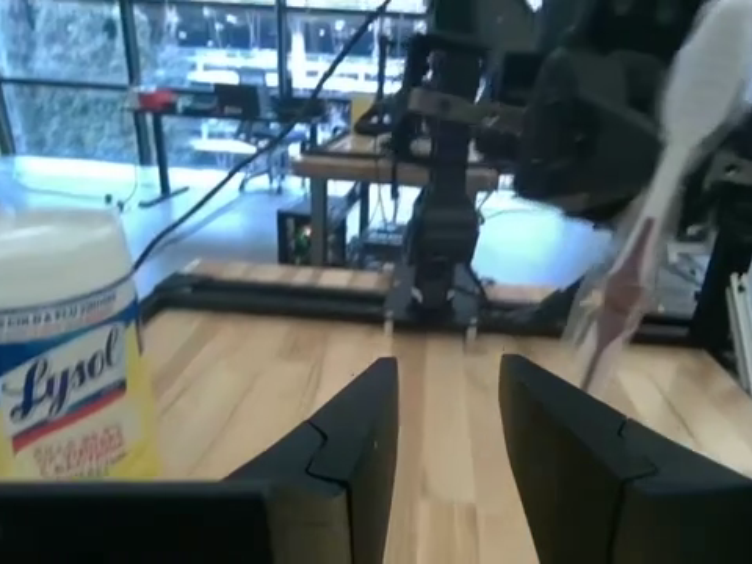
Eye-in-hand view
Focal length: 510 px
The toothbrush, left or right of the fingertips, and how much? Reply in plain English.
The lateral offset of the toothbrush from the gripper fingertips is 6.4 centimetres to the right.
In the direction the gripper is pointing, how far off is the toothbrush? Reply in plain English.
The remaining forward travel before the fingers are even with the toothbrush is 3.2 centimetres.
